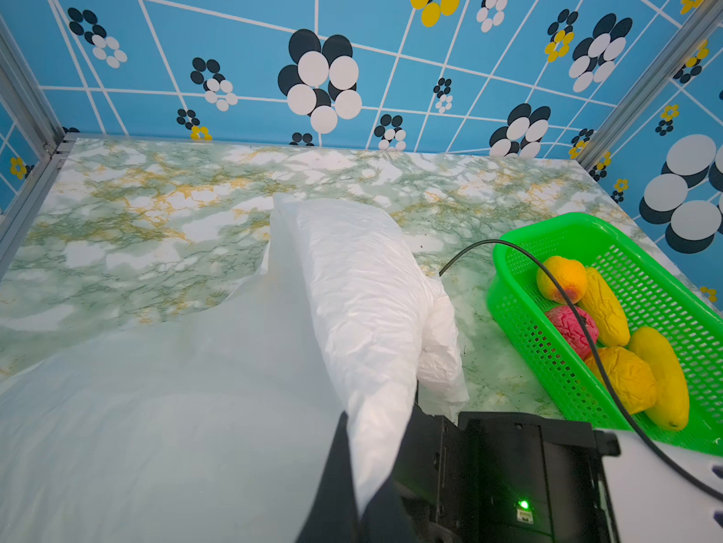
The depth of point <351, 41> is 501 mm.
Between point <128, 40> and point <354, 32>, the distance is 352 mm.
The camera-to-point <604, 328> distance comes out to 452 mm.
